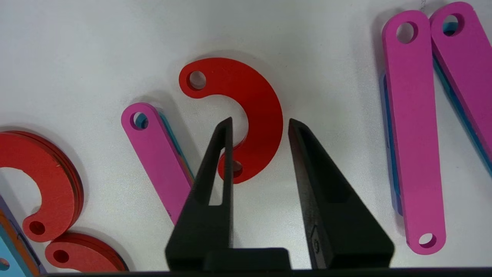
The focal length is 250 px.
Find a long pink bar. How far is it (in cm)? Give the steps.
Pixel: (409, 56)
Edge pixels: (393, 134), (436, 131)
Size in the image = √((436 − 393)² + (134 − 131)²) = 43 px
Physical size ≈ 2.1 cm
Depth = focal length × physical size / size in the image = 250 × 2.1 / 43 = 12.2 cm
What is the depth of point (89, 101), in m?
0.14
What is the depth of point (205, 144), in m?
0.14
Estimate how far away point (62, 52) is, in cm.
13.2
